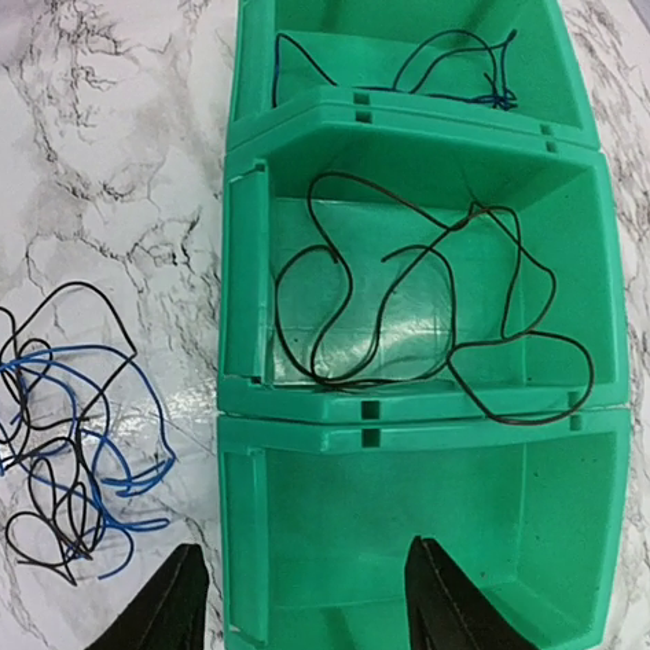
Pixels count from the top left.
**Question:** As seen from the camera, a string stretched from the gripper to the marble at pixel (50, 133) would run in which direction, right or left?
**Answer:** Left.

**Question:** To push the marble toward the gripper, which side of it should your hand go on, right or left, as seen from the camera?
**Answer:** Left.

